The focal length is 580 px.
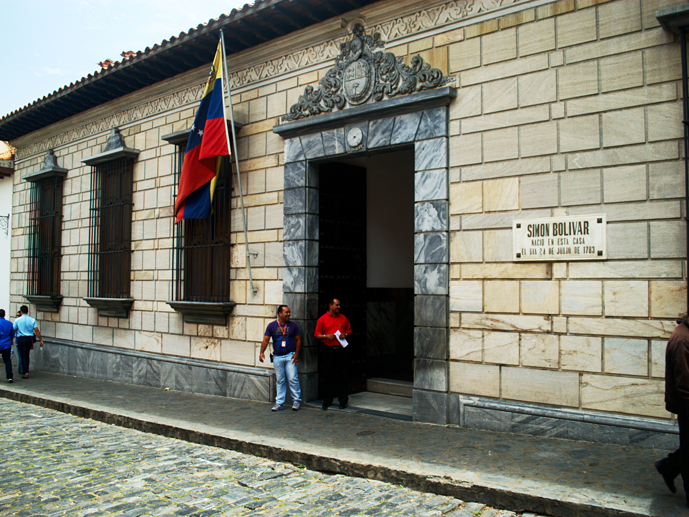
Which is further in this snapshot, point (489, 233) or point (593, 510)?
point (489, 233)

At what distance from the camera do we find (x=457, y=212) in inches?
287

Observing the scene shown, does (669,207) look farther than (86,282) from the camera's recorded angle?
No

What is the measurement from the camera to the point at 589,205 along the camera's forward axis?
6.30m

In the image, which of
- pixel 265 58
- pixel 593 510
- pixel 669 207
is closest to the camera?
pixel 593 510

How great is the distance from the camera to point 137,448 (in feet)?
22.9

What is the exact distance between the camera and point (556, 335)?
6481 millimetres

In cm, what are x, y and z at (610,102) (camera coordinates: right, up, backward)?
(284, 166, -620)

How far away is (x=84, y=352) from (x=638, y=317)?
1142 cm

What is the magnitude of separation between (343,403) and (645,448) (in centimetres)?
405

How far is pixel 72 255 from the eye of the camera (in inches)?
544

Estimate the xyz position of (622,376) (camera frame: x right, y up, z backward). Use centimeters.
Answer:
(289, -122, -603)

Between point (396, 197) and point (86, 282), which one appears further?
point (86, 282)

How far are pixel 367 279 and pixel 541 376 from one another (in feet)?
13.9

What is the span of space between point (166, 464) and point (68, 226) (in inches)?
375

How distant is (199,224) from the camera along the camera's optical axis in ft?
35.0

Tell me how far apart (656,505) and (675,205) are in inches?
115

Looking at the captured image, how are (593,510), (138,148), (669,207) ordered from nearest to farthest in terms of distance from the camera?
(593,510) < (669,207) < (138,148)

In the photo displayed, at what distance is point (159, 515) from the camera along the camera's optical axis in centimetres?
468

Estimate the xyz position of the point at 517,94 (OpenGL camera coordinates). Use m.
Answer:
(2.04, 1.93, -6.85)

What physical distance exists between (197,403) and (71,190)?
24.4 ft

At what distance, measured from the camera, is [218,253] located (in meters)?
10.2

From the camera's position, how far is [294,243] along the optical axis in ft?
29.7
